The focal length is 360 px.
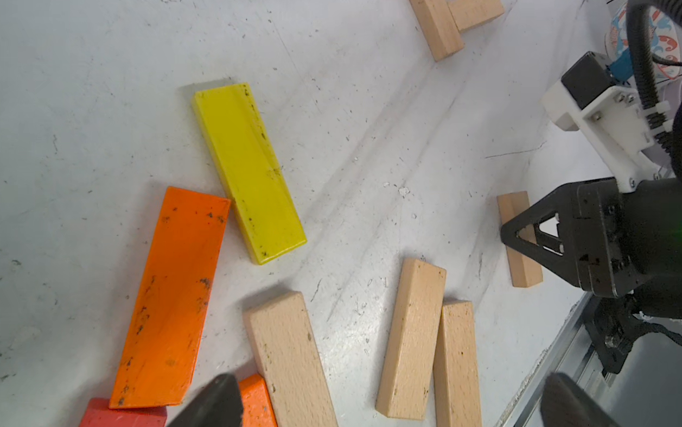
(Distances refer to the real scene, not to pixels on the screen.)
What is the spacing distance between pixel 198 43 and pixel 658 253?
0.940 ft

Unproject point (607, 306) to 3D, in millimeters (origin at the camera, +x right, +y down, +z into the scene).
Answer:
(271, 88, 349)

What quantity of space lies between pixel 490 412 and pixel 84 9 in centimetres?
34.6

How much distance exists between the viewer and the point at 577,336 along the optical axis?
340 millimetres

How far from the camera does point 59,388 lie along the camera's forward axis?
0.561 feet

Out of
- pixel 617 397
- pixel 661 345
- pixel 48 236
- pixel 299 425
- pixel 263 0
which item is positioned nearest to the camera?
pixel 48 236

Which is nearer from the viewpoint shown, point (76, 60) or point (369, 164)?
point (76, 60)

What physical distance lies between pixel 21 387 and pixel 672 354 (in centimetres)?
60.1

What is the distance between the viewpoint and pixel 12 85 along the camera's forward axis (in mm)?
170

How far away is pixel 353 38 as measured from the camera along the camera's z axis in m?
0.253

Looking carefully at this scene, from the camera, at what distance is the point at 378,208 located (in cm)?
25.0

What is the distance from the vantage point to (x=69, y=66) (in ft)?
0.589

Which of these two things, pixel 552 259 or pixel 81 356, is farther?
pixel 552 259

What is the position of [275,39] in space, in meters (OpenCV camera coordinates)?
(-0.039, -0.102, 0.226)

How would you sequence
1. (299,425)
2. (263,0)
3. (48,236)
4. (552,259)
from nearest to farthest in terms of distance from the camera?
(48,236) → (299,425) → (263,0) → (552,259)

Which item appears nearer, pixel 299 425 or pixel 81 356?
pixel 81 356

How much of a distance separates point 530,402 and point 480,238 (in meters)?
0.136

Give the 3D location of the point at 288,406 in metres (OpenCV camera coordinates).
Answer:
(-0.025, 0.090, 0.197)

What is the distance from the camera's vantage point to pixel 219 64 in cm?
20.9

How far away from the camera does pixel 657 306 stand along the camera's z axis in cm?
34.9

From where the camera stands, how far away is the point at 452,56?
0.972 feet

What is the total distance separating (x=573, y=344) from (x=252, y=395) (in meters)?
0.302

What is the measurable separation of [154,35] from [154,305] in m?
0.127
